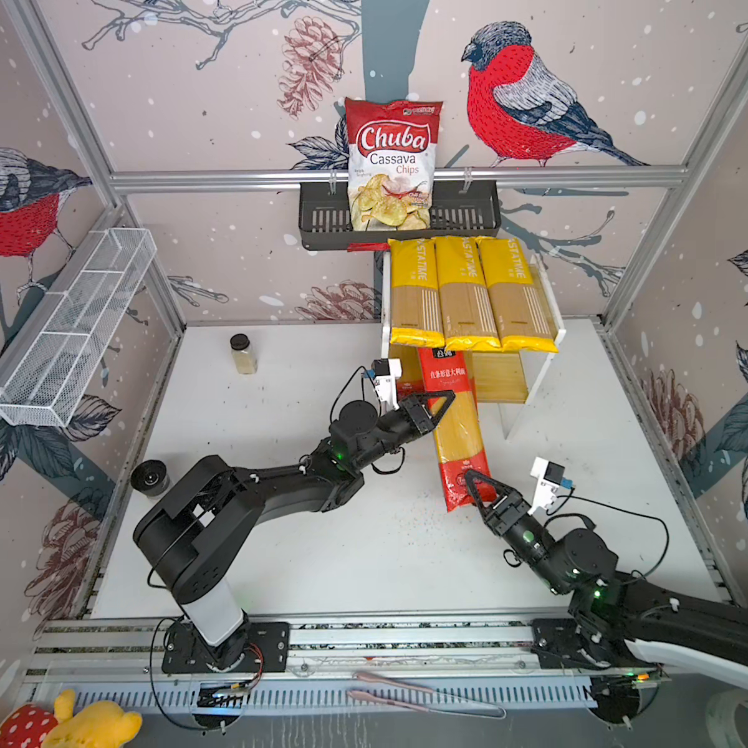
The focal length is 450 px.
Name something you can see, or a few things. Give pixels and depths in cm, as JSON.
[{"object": "small spice jar black lid", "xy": [245, 360], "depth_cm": 108.9}, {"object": "Chuba cassava chips bag", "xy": [384, 197], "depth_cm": 89.1}]
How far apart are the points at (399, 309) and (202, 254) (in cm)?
61.3
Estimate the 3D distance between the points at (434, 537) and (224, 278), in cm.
81.0
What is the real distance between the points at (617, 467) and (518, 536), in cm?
42.0
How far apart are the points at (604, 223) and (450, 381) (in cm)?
61.3
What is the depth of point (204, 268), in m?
1.147
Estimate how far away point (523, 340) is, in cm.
71.1
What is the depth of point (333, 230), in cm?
94.6
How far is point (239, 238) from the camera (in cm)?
109.1
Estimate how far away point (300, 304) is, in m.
1.242
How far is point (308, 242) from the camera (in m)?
0.939
